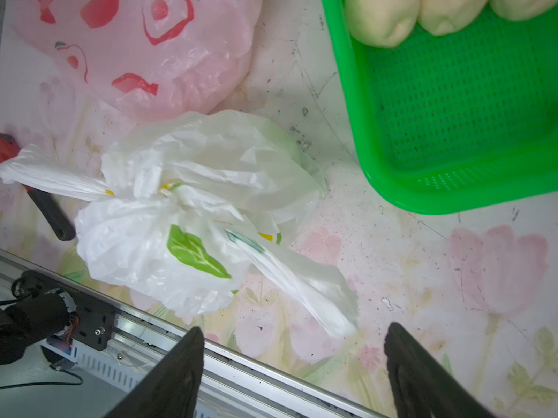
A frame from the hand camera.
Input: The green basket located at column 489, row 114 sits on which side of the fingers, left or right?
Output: right
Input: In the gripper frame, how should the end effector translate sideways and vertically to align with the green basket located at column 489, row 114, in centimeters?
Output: right by 22.5 cm / up by 5.4 cm
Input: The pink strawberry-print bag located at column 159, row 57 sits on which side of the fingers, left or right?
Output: left
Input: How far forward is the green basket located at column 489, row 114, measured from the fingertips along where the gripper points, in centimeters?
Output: 22.4 cm
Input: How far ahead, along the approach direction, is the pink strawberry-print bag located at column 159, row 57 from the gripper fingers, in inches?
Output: 9.4 in
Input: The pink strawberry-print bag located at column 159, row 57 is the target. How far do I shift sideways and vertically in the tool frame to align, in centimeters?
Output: left by 15.1 cm / up by 10.8 cm
